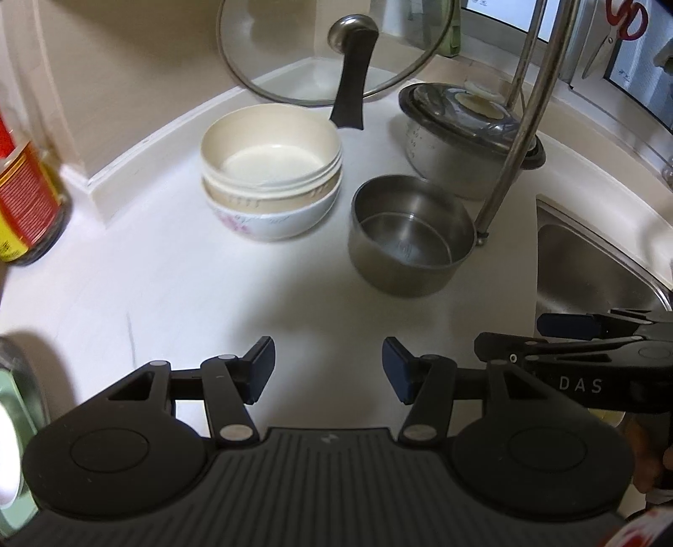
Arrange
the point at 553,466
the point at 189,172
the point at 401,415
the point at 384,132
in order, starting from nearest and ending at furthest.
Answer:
the point at 553,466, the point at 401,415, the point at 189,172, the point at 384,132

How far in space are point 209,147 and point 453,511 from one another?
0.274 metres

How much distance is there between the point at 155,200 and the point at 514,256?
0.410 metres

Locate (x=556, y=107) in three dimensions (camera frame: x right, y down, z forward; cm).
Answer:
(38.4, -26.7, 36.8)

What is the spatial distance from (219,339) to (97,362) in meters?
0.112

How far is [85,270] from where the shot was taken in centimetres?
24.8

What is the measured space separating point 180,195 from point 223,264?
0.119m

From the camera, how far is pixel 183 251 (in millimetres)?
272

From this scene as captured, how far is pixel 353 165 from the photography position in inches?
14.59

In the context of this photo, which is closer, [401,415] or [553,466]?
[553,466]

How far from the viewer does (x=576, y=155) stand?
1.269ft

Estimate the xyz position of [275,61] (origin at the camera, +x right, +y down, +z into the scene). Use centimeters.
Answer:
(-8.5, -33.5, 42.6)

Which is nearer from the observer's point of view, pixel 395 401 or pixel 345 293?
pixel 395 401

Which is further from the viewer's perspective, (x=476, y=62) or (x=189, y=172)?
(x=476, y=62)

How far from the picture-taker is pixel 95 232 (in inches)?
10.94

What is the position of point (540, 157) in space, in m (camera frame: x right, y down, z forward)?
(0.249, -0.127, 0.286)

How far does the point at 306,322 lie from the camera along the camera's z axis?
24.0 cm

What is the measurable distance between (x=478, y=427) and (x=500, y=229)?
0.331m

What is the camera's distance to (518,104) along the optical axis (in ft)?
1.295

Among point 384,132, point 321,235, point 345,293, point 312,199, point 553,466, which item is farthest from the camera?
point 384,132

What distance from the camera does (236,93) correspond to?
37.7 cm

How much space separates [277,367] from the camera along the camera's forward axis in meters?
0.215

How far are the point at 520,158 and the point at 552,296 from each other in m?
0.384
